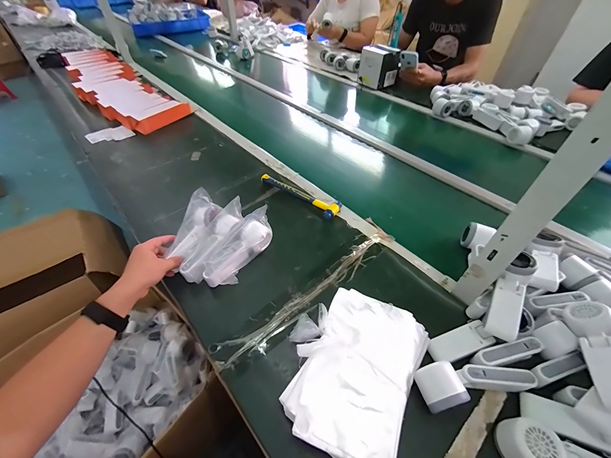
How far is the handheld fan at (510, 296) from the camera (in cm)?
43.9
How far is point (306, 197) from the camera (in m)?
0.71
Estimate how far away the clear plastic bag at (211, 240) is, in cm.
55.9
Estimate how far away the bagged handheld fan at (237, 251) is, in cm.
57.0
